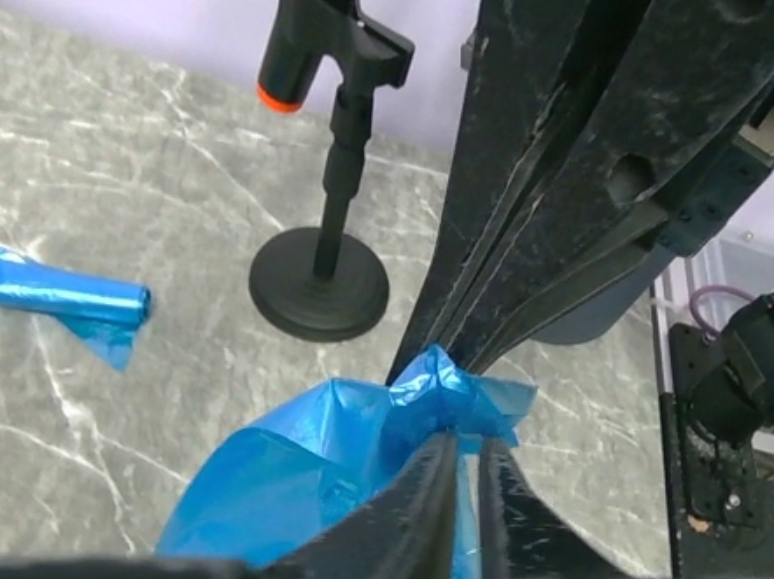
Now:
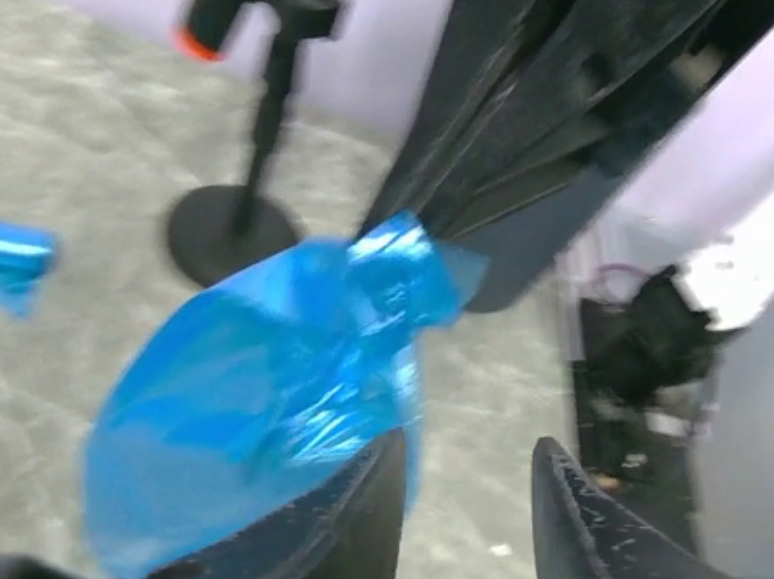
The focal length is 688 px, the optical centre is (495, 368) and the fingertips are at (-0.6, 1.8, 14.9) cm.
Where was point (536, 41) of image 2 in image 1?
[562, 144]
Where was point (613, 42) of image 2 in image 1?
[648, 141]
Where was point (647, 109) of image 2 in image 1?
[710, 188]
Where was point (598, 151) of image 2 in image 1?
[661, 233]
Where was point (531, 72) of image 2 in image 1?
[559, 181]
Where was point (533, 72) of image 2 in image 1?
[561, 180]
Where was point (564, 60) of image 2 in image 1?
[595, 164]
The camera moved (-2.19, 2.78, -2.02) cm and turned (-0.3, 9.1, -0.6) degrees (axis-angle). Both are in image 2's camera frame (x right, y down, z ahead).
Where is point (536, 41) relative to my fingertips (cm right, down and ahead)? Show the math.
Same point in image 1: (562, 144)
Lens distortion: small
Without the rotation = (562, 144) rotated by (0.3, -9.1, 0.6) degrees = (455, 141)
Disparity in y = 141 - 41 = 100 px
Pixels from centre = 141 - 368 = -227 px
Depth = (focal length * move down - pixels from centre * move ahead) / disparity = (688 * 2.78 - (-227) * (-2.02)) / 100 = (1912.64 - 458.54) / 100 = 1454.1 / 100 = 14.5 cm
Right of the camera = (x - centre x) * depth / focal length = (536 - 495) * 14.5 / 688 = 0.9 cm
Down from the camera = (y - centre y) * depth / focal length = (41 - 368) * 14.5 / 688 = -6.9 cm
Offset = (right, down, depth) - fingertips = (0.9, -6.9, 14.5) - (-0.6, 1.8, 14.9) = (1.5, -8.7, -0.4) cm
Between the fingers? no
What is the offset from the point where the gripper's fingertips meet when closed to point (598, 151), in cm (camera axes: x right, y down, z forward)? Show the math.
Same point in image 1: (661, 233)
Lens distortion: small
Without the rotation = (661, 233) rotated by (0.3, -9.1, 0.6) degrees = (550, 234)
Disparity in y = 234 - 151 = 83 px
Pixels from centre = 234 - 368 = -134 px
Depth = (focal length * move down - pixels from centre * move ahead) / disparity = (688 * 2.78 - (-134) * (-2.02)) / 83 = (1912.64 - 270.68) / 83 = 1641.96 / 83 = 19.8 cm
Right of the camera = (x - centre x) * depth / focal length = (598 - 495) * 19.8 / 688 = 3.0 cm
Down from the camera = (y - centre y) * depth / focal length = (151 - 368) * 19.8 / 688 = -6.2 cm
Offset = (right, down, depth) - fingertips = (3.0, -6.2, 19.8) - (-0.6, 1.8, 14.9) = (3.6, -8.0, 4.9) cm
Between the fingers? no
